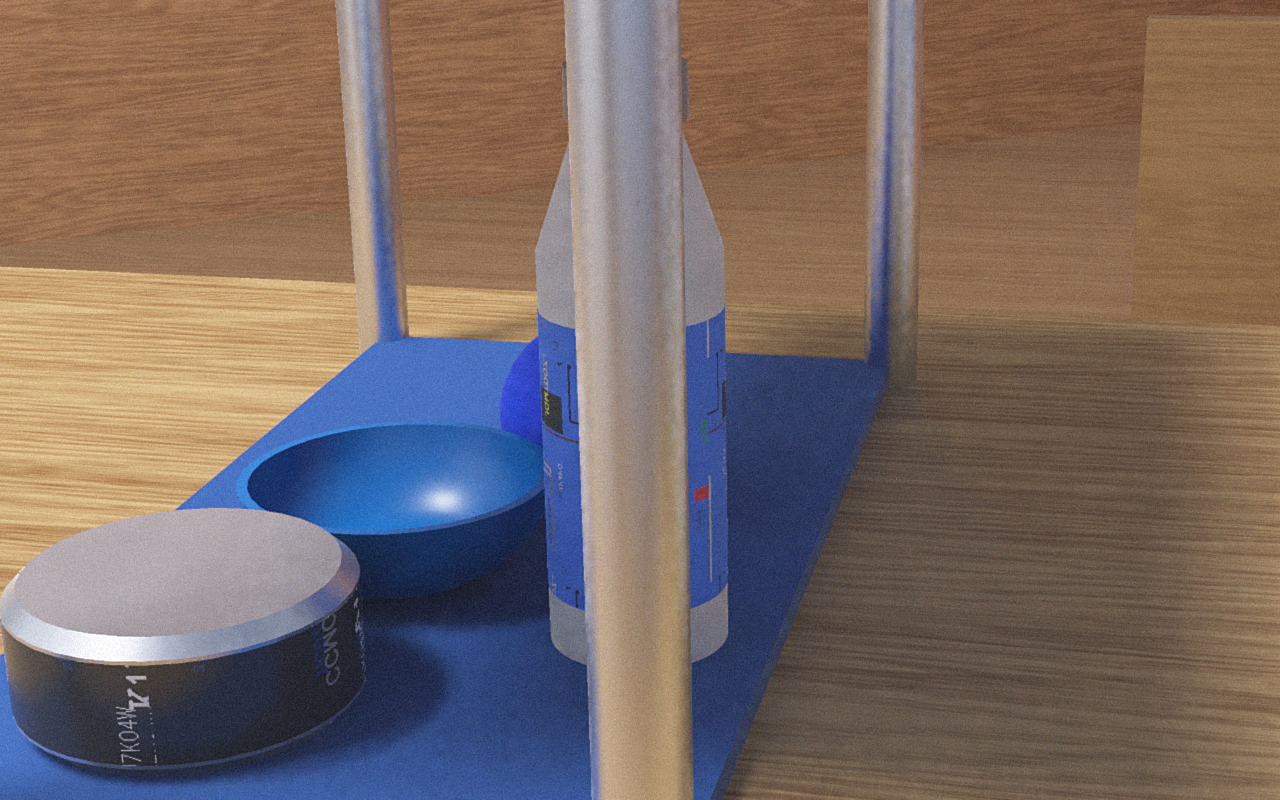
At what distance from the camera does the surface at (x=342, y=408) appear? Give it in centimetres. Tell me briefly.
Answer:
71.4 centimetres from the camera.
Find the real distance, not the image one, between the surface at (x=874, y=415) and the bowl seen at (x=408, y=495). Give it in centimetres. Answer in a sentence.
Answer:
They're about 18.4 centimetres apart.
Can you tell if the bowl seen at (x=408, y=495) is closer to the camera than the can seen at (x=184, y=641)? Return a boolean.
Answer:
False
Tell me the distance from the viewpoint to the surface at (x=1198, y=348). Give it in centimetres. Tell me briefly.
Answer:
Looks like 77.9 centimetres.
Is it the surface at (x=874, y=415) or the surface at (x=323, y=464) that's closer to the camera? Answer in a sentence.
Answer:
The surface at (x=323, y=464) is the nearer one.
